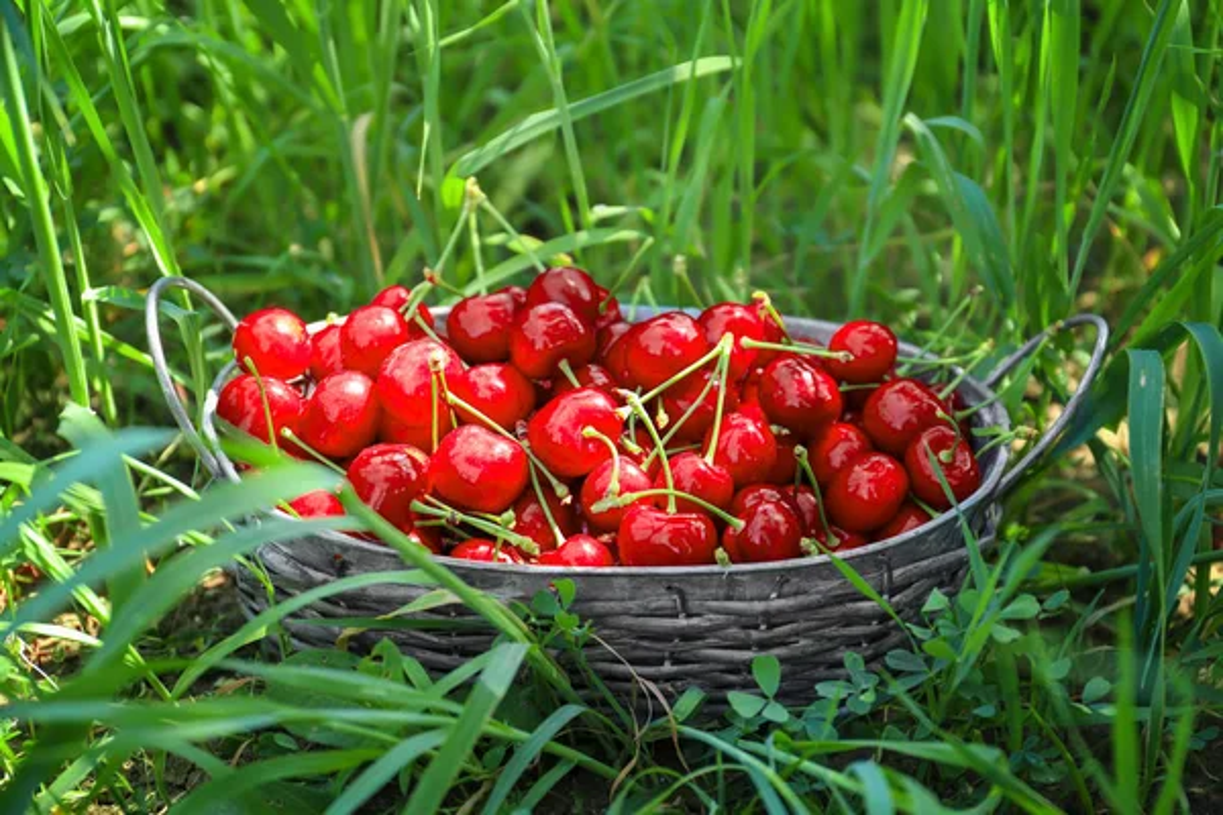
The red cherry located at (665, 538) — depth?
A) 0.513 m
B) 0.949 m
A
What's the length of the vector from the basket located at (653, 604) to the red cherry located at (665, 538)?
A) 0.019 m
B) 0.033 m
A
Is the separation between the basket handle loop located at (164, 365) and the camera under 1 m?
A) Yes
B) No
A
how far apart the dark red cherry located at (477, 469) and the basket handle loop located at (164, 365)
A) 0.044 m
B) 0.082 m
B
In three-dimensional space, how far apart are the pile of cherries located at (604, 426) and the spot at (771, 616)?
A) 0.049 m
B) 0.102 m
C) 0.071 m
C
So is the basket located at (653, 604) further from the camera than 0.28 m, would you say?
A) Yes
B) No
A
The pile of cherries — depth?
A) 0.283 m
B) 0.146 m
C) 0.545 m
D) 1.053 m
C
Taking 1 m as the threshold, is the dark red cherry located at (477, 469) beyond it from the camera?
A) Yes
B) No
B
